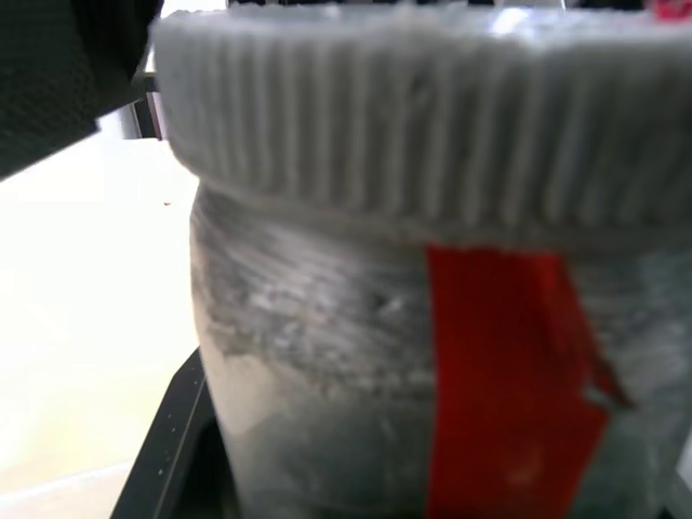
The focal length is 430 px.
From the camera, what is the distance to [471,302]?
0.174ft

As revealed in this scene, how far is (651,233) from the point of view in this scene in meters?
0.054

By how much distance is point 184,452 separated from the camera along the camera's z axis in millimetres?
61

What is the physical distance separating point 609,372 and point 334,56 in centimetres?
5.2

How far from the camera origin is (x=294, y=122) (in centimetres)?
5.1

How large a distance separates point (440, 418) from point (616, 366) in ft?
0.081

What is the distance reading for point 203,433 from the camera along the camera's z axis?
64mm

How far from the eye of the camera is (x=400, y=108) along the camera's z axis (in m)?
0.049

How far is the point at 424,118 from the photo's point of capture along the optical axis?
1.94 inches

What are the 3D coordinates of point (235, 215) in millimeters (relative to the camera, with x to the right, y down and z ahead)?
(-16, -7, 62)

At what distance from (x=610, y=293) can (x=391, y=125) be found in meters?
0.037

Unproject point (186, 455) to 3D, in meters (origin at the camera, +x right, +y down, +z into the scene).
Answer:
(-0.023, 0.028, 0.061)

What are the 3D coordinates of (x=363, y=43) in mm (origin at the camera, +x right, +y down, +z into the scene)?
(2, -24, 47)

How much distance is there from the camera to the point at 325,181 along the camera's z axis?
53mm

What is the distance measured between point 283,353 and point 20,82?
0.050 metres

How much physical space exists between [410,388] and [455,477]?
0.014m

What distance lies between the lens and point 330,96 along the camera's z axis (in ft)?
0.161

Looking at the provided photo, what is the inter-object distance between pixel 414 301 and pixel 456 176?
0.053 feet
